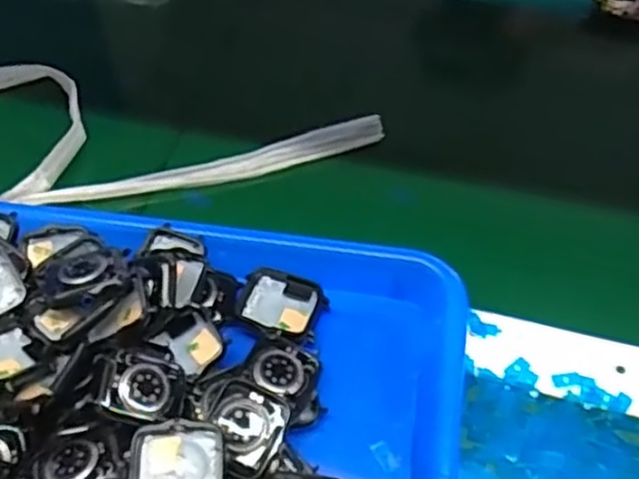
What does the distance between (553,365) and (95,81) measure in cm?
220.2

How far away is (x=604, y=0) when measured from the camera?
571 mm

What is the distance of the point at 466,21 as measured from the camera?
3.457ft

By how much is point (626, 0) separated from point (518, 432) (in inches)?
14.37

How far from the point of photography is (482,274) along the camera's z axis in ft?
1.88

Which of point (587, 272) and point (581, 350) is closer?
point (581, 350)

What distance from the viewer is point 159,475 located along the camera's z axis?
0.33 meters

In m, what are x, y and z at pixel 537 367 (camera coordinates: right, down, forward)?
(0.115, 0.068, 0.396)

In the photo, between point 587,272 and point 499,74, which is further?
point 499,74

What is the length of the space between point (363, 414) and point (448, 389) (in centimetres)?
4.7

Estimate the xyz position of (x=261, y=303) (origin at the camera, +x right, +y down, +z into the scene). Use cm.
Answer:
(-3.3, 3.6, 40.4)

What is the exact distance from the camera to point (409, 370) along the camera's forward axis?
1.284 feet

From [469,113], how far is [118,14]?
5.019 ft

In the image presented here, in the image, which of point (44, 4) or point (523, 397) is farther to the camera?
point (44, 4)

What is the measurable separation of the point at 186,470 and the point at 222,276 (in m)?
0.12

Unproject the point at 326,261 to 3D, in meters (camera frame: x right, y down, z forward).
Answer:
(0.004, 0.013, 0.426)

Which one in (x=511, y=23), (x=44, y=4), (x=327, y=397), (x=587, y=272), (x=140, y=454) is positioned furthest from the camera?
(x=44, y=4)

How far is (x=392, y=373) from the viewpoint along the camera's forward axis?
15.40 inches

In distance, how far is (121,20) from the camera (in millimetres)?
2302

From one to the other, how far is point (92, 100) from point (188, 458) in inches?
88.24

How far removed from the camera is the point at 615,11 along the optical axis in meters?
0.57

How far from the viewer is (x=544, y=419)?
0.38 m

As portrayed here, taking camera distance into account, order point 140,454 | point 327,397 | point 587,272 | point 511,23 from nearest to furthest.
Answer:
point 140,454, point 327,397, point 587,272, point 511,23
